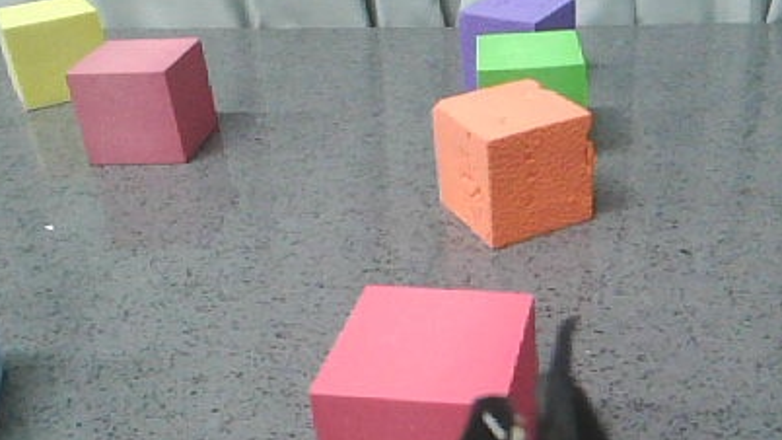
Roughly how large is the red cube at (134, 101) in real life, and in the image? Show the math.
Physical size: about 8.2 cm
Opposite edges: (75, 103), (213, 99)
Size in pixels = sqrt((213 - 75)^2 + (103 - 99)^2) = 138 px
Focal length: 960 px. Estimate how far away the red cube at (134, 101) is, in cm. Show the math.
Distance from the camera = focal length * physical size / size in pixels = 960 * 8.2 / 138 = 57.0 cm
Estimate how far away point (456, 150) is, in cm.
48.6
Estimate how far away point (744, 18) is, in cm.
77.5
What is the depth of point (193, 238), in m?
0.51
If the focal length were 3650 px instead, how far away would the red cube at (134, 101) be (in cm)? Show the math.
Distance from the camera = focal length * physical size / size in pixels = 3650 * 8.2 / 138 = 216.9 cm
